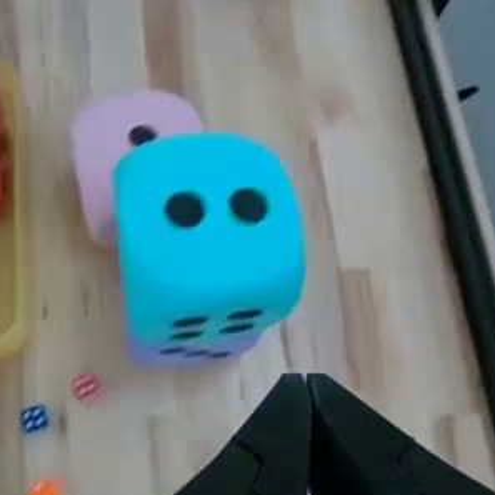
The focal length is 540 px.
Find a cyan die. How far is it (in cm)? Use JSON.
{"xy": [207, 199], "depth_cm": 22.8}
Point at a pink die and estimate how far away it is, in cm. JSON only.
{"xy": [144, 115], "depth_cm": 32.7}
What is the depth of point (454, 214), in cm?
42.8
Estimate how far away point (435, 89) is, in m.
0.459
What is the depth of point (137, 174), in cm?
22.5
